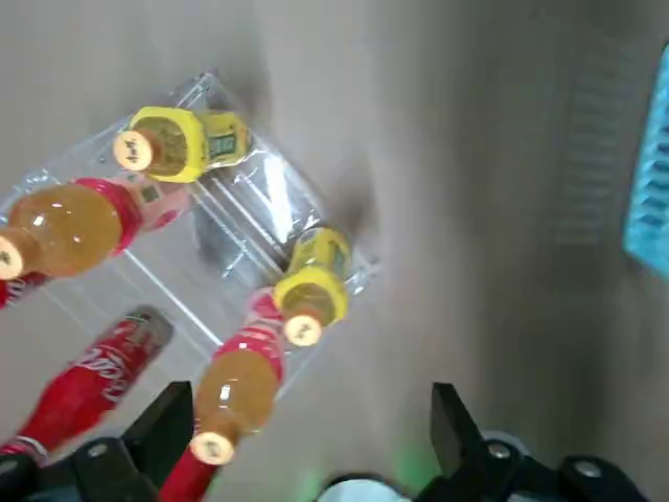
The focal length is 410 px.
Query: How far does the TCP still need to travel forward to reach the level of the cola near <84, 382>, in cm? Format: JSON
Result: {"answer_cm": 13.5}
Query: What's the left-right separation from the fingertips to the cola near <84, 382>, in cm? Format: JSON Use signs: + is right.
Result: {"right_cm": -18.3}
